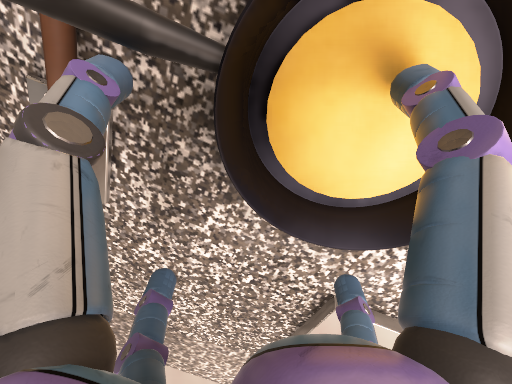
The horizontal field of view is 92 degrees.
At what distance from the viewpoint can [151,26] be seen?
113 mm

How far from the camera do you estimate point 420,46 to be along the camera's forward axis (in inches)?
5.22

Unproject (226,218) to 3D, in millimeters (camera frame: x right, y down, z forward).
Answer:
(-28, 26, 239)

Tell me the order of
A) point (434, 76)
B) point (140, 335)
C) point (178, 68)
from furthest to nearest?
point (178, 68)
point (140, 335)
point (434, 76)

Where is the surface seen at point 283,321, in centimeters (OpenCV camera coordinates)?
(3.6, 17.0, 32.4)

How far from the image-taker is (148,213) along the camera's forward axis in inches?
9.86

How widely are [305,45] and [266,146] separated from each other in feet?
0.23

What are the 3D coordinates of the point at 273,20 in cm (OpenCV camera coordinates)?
(1.0, -9.4, 13.5)

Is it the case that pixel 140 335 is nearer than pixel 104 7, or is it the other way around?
pixel 104 7

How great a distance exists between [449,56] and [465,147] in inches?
3.89

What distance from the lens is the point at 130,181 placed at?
0.23 m

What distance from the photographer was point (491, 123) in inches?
2.70

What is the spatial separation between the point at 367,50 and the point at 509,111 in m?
0.09

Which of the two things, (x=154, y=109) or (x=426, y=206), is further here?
(x=154, y=109)

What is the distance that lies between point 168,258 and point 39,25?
0.749 feet

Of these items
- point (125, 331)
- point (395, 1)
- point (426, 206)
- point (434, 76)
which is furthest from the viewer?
point (125, 331)

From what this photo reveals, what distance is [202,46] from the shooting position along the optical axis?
12.3 cm

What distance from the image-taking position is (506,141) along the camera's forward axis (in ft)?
0.21

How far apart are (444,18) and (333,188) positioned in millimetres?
112

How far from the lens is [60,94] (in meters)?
0.08

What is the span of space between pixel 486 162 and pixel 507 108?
12.5 centimetres

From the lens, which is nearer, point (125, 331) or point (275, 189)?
point (275, 189)

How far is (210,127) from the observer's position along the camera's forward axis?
0.19 metres
